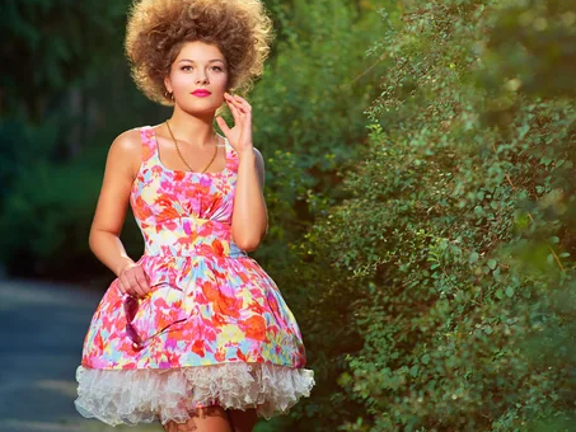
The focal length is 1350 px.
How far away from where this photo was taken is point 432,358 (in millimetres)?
5000

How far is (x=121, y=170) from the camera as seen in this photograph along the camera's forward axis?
14.7ft

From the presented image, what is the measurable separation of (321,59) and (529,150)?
4774mm

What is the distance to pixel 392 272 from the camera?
20.7 feet

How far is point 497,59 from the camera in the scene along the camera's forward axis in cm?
318

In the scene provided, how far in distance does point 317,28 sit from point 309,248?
2.87 meters

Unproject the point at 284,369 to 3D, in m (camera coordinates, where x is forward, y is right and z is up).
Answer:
(4.42, -0.01, -0.50)

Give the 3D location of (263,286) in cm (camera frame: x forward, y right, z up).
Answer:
(444, -8, -23)

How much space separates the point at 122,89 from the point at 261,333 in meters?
38.5

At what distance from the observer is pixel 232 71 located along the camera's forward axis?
15.6 ft

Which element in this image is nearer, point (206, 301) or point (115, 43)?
point (206, 301)

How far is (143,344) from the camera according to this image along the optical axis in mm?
4260

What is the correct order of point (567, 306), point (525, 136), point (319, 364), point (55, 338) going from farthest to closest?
point (55, 338)
point (319, 364)
point (525, 136)
point (567, 306)

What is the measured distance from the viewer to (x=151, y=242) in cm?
448

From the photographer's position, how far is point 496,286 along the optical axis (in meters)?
4.55

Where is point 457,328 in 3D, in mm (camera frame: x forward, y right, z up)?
(4709, 593, -395)

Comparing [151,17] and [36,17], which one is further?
[36,17]

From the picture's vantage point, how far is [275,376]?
4369mm

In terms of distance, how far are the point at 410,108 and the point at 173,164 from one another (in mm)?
2270

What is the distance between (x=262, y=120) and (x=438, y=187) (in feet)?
10.6

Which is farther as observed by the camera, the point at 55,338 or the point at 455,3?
the point at 55,338

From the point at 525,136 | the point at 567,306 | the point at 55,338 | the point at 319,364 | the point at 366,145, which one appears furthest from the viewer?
the point at 55,338

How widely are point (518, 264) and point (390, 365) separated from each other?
2.35m
